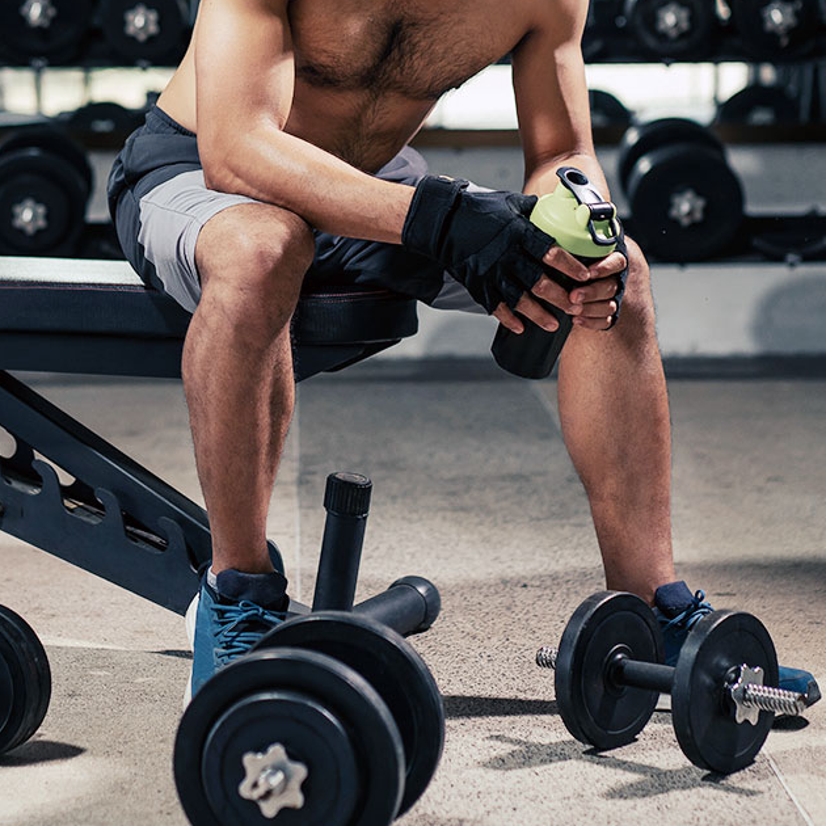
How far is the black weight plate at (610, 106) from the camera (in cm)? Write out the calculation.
Edge pixels: (590, 114), (632, 114)
Real size ≈ 12.2 cm
Size in the image = 632 - 590 = 42 px
Focal length ≈ 1450 px
Distance from the camera = focal length × real size / size in the image = 1450 × 12.2 / 42 = 421.2 cm
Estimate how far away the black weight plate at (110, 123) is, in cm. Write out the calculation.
Edge pixels: (70, 113), (141, 123)
Real size ≈ 21.1 cm
Size in the image = √((141 - 70)² + (123 - 113)²) = 72 px
Distance from the camera = focal length × real size / size in the image = 1450 × 21.1 / 72 = 424.9 cm
